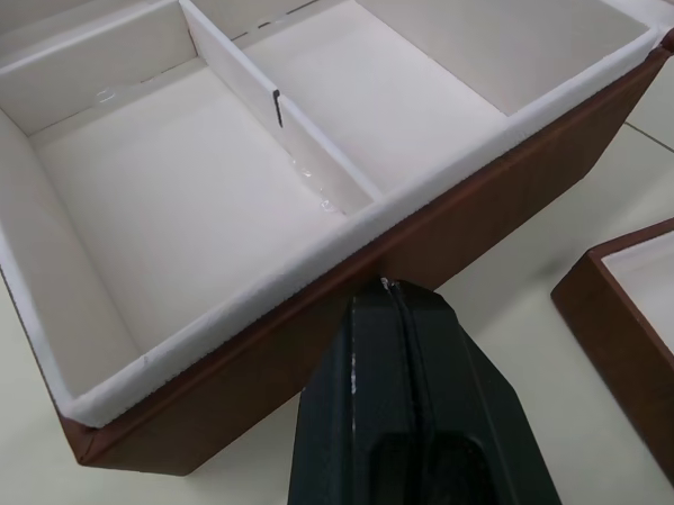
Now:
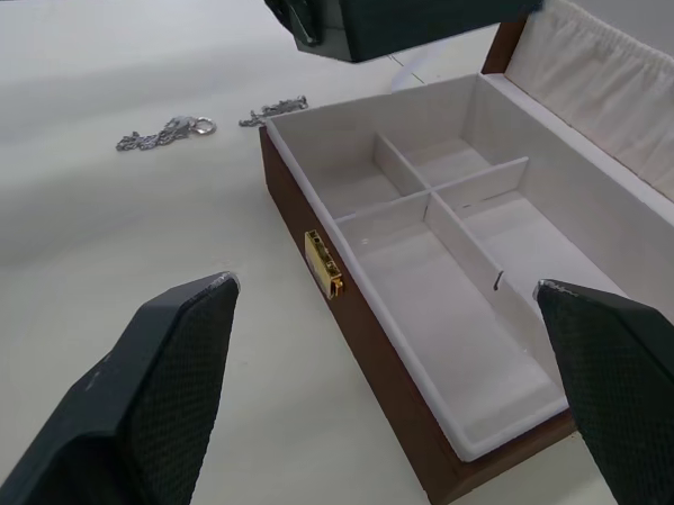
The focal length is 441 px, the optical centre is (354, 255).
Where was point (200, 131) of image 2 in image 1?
out of view
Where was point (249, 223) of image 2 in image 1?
out of view
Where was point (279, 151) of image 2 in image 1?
out of view
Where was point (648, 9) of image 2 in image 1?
out of view
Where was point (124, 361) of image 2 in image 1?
on the gripper
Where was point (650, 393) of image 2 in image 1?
on the gripper
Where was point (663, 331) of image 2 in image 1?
on the gripper
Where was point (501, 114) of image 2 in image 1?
out of view
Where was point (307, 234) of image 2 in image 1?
out of view
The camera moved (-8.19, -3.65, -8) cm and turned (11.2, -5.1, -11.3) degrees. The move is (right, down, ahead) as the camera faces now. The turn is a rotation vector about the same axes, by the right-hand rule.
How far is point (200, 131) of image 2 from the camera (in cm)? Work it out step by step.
Same point in image 1: out of view, so can't triangulate
Estimated depth ≈ 35.7 cm
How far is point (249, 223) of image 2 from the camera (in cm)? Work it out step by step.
Same point in image 1: out of view, so can't triangulate
Estimated depth ≈ 29.4 cm
